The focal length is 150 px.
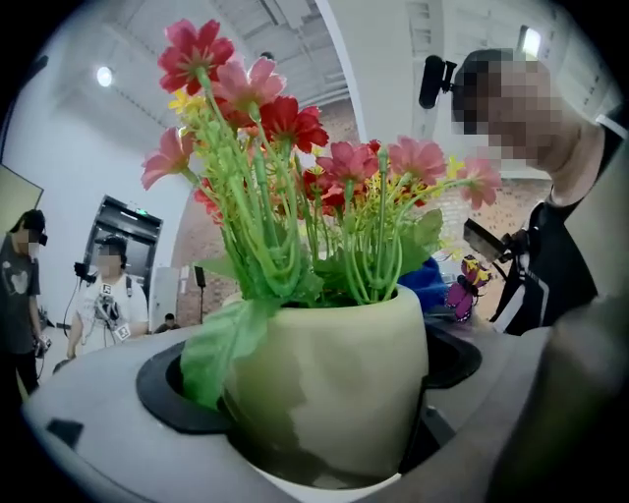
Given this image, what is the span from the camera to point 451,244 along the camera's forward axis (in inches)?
50.04

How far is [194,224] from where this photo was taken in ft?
10.36

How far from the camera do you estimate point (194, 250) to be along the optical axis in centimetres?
285.1

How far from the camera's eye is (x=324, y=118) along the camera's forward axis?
2585mm

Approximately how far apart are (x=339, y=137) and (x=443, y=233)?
2252mm

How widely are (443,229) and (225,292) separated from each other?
312.7 centimetres

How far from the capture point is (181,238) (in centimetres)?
329.3

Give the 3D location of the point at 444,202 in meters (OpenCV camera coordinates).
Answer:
(1.458, -0.558, 1.390)

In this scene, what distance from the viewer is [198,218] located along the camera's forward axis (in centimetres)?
315.7

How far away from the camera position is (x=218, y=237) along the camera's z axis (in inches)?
102.03

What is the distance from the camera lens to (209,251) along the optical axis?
2.59 m

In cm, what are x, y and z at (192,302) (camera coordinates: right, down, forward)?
(-263.1, 106.7, 245.0)

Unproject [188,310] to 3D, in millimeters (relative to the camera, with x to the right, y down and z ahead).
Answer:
(-2781, 1282, 2438)

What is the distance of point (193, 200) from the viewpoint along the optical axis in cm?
362.5

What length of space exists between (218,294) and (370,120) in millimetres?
3048
